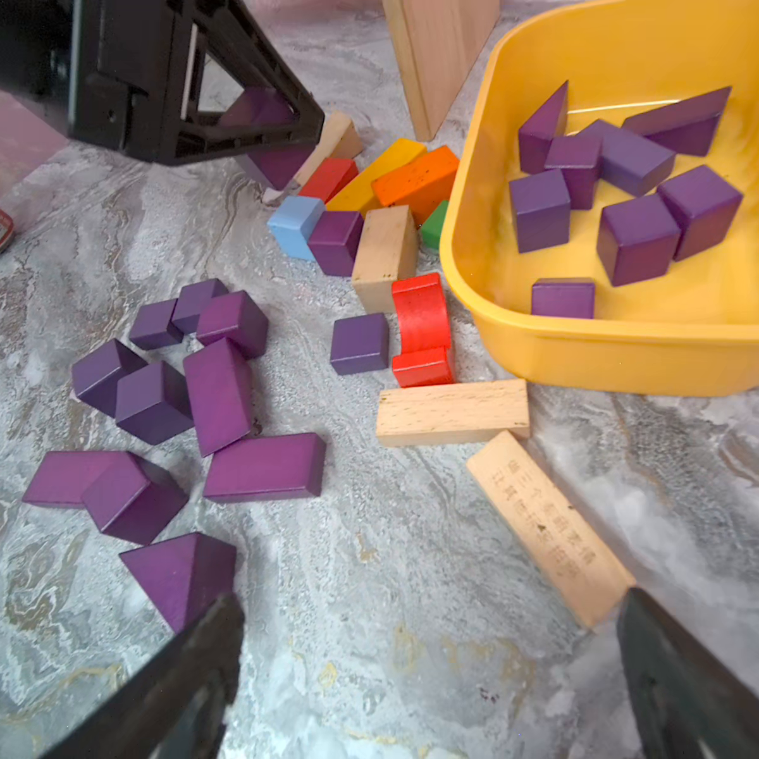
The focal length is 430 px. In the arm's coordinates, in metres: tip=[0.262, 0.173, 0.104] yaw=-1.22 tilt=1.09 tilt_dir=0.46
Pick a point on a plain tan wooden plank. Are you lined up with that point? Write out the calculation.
Plain tan wooden plank: at (581, 567)
Spot straight below the gripper: (475, 650)
Offset right in the picture ≈ 0.044 m
Offset up in the picture ≈ 0.023 m
Picture right, in the arm's axes = (cos(yaw), sin(yaw)) = (cos(-1.22), sin(-1.22)) = (0.344, -0.939)
Picture up, in the arm's axes = (-sin(yaw), cos(yaw)) = (0.939, 0.344)
Move = offset right × picture right + offset up × picture up = 0.044 × (0.344, -0.939) + 0.023 × (0.939, 0.344) = (0.037, -0.033) m
Goal = tip + move = (0.262, 0.173) + (0.037, -0.033) = (0.299, 0.140) m
Distance to move = √(0.037² + (-0.033)²) = 0.050 m
Lined up (within 0.02 m)? 0.050 ≥ 0.02, so no
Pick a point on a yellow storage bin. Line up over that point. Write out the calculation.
Yellow storage bin: at (699, 330)
Spot straight below the gripper: (475, 650)
Offset right in the picture ≈ 0.090 m
Offset up in the picture ≈ 0.081 m
Picture right, in the arm's axes = (cos(yaw), sin(yaw)) = (cos(-1.22), sin(-1.22)) = (0.344, -0.939)
Picture up, in the arm's axes = (-sin(yaw), cos(yaw)) = (0.939, 0.344)
Move = offset right × picture right + offset up × picture up = 0.090 × (0.344, -0.939) + 0.081 × (0.939, 0.344) = (0.107, -0.057) m
Goal = tip + move = (0.262, 0.173) + (0.107, -0.057) = (0.369, 0.116) m
Distance to move = √(0.107² + (-0.057)²) = 0.121 m
Lined up before the move (within 0.02 m)? 0.121 ≥ 0.02, so no
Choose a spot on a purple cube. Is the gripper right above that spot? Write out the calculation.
Purple cube: at (703, 201)
Spot straight below the gripper: (475, 650)
Offset right in the picture ≈ 0.131 m
Offset up in the picture ≈ 0.175 m
Picture right, in the arm's axes = (cos(yaw), sin(yaw)) = (cos(-1.22), sin(-1.22)) = (0.344, -0.939)
Picture up, in the arm's axes = (-sin(yaw), cos(yaw)) = (0.939, 0.344)
Move = offset right × picture right + offset up × picture up = 0.131 × (0.344, -0.939) + 0.175 × (0.939, 0.344) = (0.209, -0.063) m
Goal = tip + move = (0.262, 0.173) + (0.209, -0.063) = (0.471, 0.110) m
Distance to move = √(0.209² + (-0.063)²) = 0.218 m
Lined up (within 0.02 m)? 0.218 ≥ 0.02, so no
